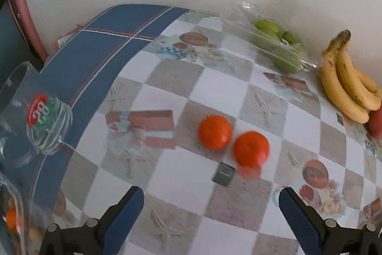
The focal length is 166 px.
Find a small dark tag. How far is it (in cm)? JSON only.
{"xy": [224, 177], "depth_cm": 17.8}
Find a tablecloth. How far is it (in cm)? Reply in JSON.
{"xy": [234, 232], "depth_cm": 15.7}
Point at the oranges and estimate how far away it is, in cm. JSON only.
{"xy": [251, 148], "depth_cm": 16.1}
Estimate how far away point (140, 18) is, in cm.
27.6
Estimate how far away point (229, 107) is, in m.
0.21
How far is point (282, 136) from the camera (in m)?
0.20
